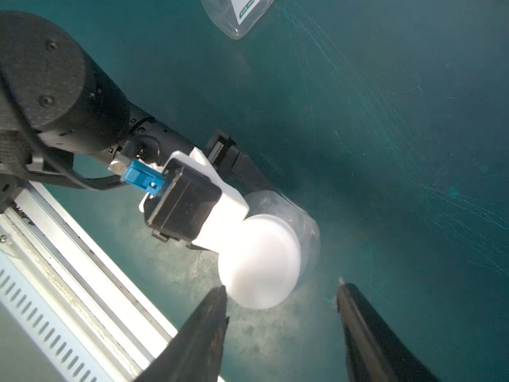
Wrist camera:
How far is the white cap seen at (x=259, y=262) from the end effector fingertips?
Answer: 0.019 m.
